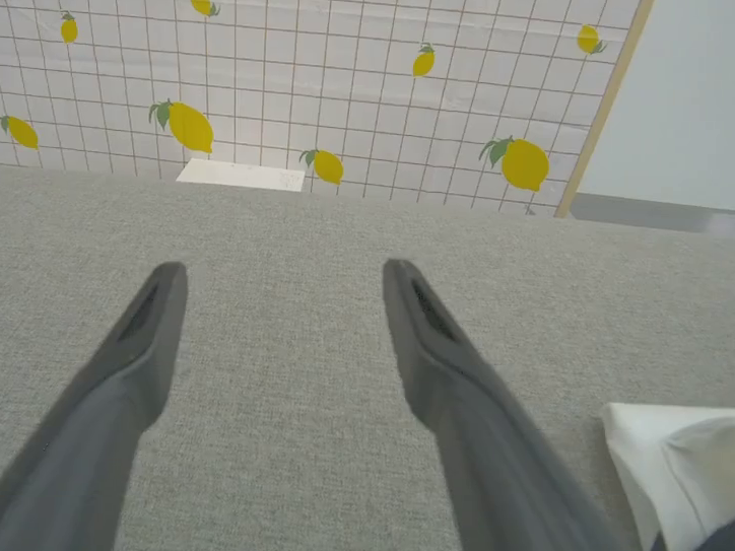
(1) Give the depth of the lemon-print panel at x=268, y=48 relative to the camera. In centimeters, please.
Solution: approximately 74.7 centimeters
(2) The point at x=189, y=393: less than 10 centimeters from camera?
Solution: no
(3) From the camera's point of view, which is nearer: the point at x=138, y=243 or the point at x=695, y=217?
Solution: the point at x=138, y=243
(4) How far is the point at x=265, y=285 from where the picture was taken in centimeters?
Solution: approximately 28.6 centimeters
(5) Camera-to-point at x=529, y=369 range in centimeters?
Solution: approximately 26.8 centimeters
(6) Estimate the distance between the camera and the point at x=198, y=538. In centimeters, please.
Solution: approximately 17.2 centimeters
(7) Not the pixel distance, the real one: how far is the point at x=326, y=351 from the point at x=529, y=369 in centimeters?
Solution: approximately 9.9 centimeters
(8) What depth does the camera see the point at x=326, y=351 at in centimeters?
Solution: approximately 25.3 centimeters
